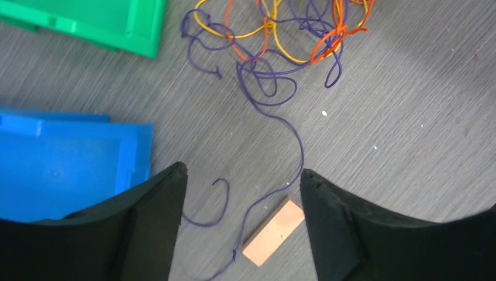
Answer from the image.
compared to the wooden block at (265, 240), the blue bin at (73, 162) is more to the left in this shot.
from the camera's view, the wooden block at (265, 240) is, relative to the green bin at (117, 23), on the right.
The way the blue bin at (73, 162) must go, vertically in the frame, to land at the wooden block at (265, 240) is down.
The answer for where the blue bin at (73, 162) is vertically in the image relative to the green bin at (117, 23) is down.
